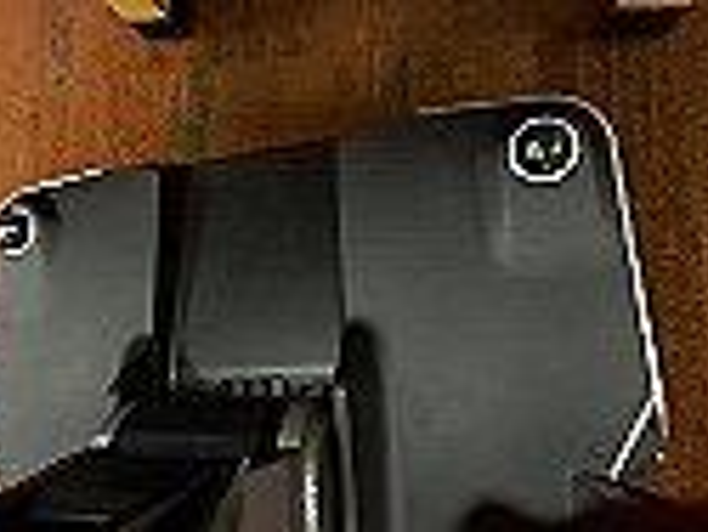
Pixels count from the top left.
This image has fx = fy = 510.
Q: Check: the point at column 421, row 274 nearer than 8in to camera?
A: nope
Q: I need to know which is nearer the camera, the point at column 189, row 263 or the point at column 308, row 65.
A: the point at column 189, row 263
Q: Please estimate how far the point at column 308, row 87 lies from the point at column 308, row 65.
A: 1.4in
